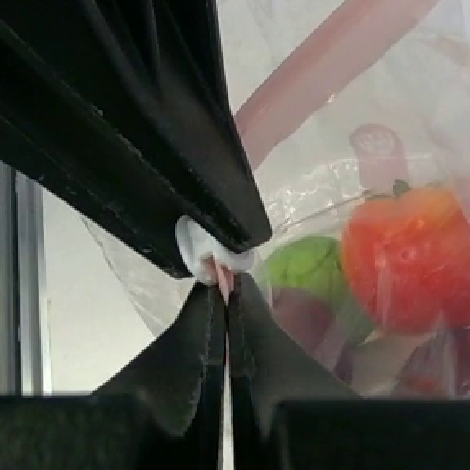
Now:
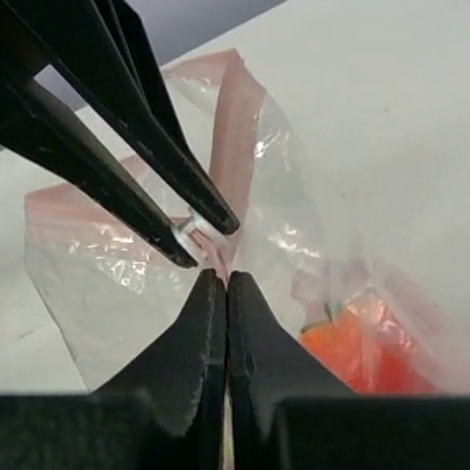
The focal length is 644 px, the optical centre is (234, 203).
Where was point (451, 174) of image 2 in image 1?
out of view
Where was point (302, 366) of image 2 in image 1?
on the gripper
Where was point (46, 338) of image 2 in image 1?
hidden
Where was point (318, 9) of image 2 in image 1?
out of view
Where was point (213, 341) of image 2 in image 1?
on the gripper
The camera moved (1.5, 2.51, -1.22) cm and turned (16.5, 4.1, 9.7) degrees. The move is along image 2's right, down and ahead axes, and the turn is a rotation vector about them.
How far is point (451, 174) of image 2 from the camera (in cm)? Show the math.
Same point in image 1: out of view, so can't triangulate
Estimated depth ≈ 52.5 cm
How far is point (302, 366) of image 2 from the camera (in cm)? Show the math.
Same point in image 1: it moves with the camera, so can't triangulate
Estimated depth ≈ 9.0 cm
